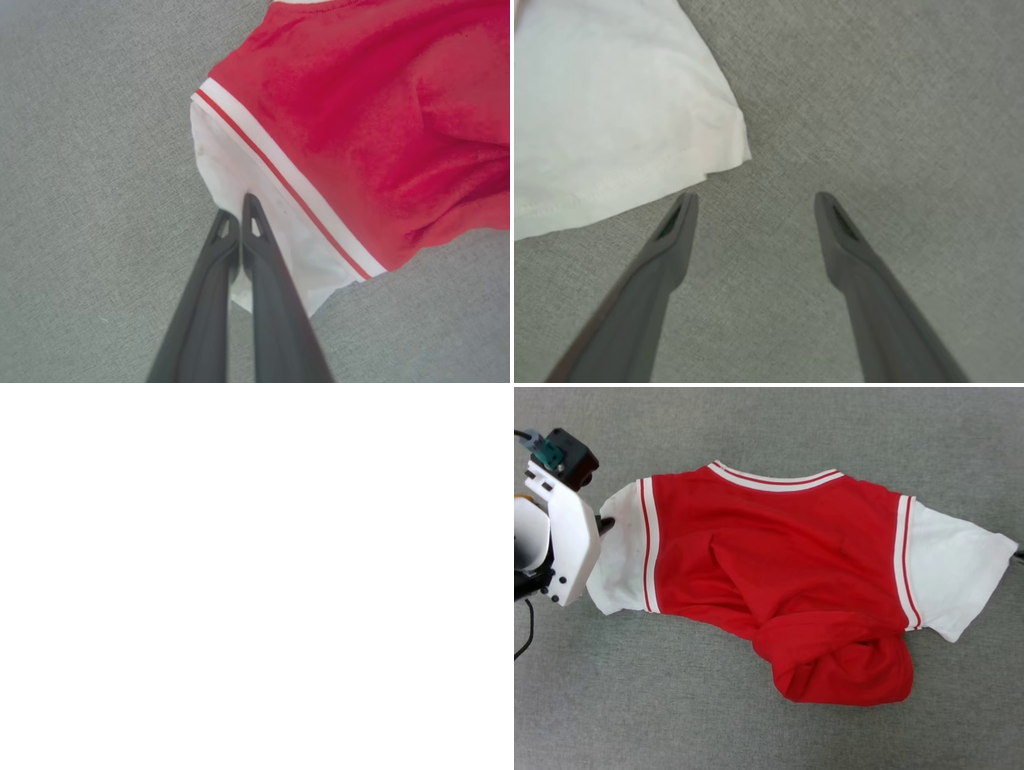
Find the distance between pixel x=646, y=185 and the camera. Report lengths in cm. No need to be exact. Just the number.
14

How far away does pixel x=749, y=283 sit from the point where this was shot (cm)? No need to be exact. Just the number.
17

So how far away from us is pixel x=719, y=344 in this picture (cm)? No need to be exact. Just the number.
17

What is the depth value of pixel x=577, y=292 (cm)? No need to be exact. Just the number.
15

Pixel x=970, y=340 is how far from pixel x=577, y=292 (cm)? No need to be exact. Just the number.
26

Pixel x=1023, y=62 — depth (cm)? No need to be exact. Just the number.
17

